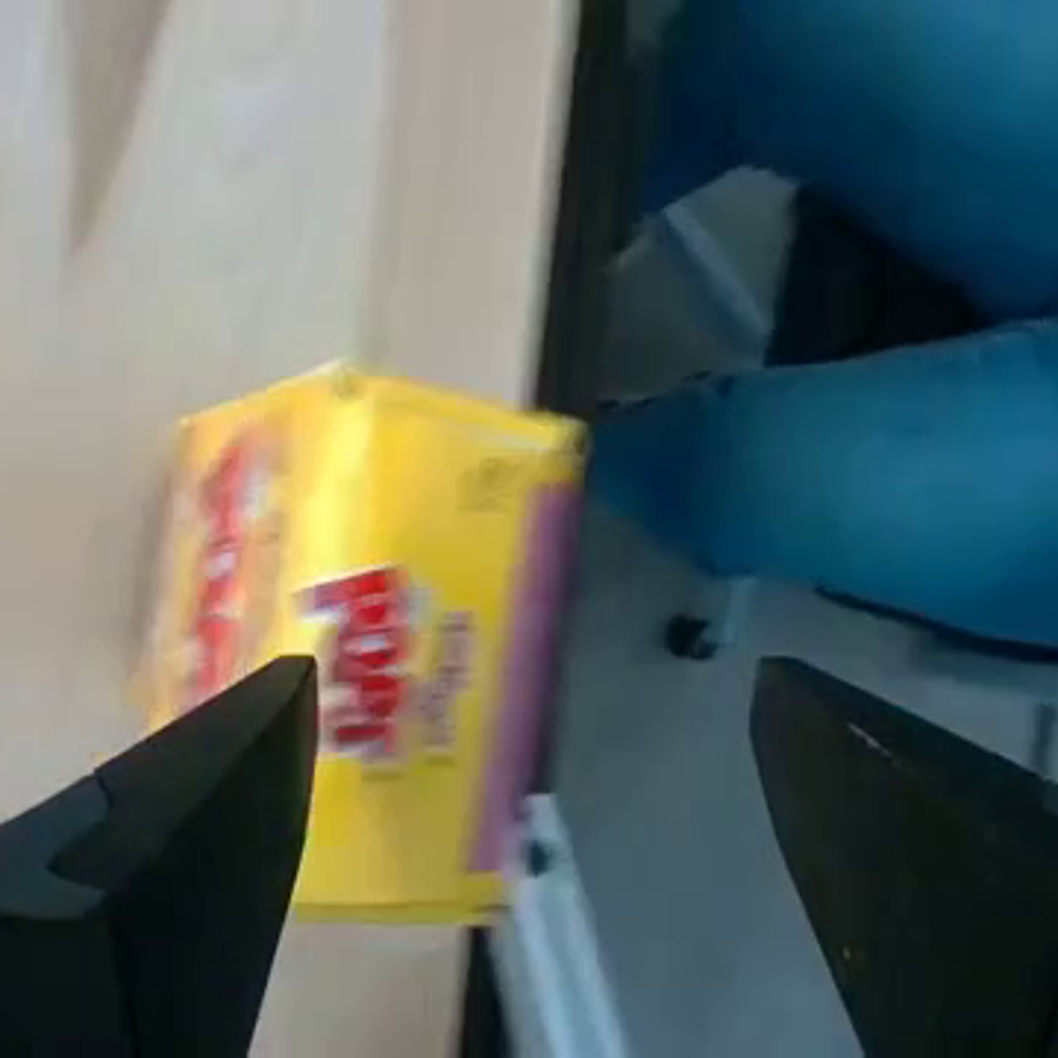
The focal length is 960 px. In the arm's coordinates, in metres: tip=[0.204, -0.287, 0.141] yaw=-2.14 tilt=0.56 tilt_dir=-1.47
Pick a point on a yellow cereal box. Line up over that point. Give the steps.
Yellow cereal box: at (371, 645)
Where the gripper would land: (467, 677)
Error right in the image: about -0.013 m
Error up in the image: about 0.006 m
Image right, in the arm's axes = (cos(yaw), sin(yaw)) = (cos(-2.14), sin(-2.14)) = (-0.539, -0.842)
Image up, in the arm's axes = (-sin(yaw), cos(yaw)) = (0.842, -0.539)
Move = error right * image right + error up * image up = -0.013 * (-0.539, -0.842) + 0.006 * (0.842, -0.539) = (0.012, 0.008) m
Target = tip + move = (0.204, -0.287) + (0.012, 0.008) = (0.216, -0.279) m
Length of the move = sqrt(0.012^2 + 0.008^2) = 0.014 m
Already lined up (within 0.02 m)? 0.014 < 0.02, so yes
